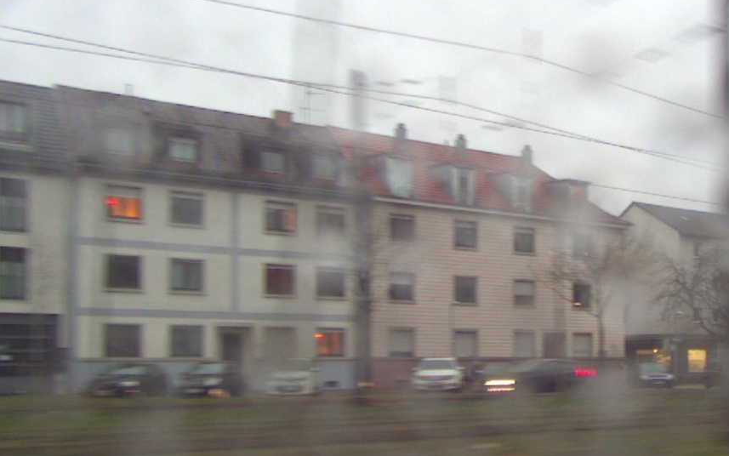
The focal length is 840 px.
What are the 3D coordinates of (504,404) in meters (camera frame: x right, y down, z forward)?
(3.21, 3.87, 18.70)

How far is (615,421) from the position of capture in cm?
1428

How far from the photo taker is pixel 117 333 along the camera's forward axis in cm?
4320

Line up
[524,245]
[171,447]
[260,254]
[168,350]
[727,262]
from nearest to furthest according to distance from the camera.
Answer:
[171,447], [727,262], [168,350], [260,254], [524,245]

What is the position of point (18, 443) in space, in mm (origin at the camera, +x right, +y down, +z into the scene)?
(-4376, 2653, 10840)

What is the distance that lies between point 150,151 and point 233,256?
19.3 feet

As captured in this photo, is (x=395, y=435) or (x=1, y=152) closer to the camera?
(x=395, y=435)

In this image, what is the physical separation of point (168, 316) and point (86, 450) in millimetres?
30189

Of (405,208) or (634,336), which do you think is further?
(634,336)

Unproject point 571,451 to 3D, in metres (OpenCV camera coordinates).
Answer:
(2.47, 2.55, 9.61)

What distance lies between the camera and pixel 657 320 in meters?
68.6

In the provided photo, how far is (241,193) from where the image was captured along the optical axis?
4216 centimetres

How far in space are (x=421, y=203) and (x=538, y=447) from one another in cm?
3725

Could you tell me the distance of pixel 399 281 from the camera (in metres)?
49.0

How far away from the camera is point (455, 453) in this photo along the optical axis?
9375 millimetres

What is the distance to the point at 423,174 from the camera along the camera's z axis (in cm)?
4894

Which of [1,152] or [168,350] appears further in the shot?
[168,350]

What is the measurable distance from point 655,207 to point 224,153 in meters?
41.9

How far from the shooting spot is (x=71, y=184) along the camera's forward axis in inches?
1520

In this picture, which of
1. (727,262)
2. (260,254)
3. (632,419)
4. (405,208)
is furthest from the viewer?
(405,208)

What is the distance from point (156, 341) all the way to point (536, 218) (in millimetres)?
23581

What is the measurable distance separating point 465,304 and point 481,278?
1.86 metres

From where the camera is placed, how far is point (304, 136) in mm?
8682
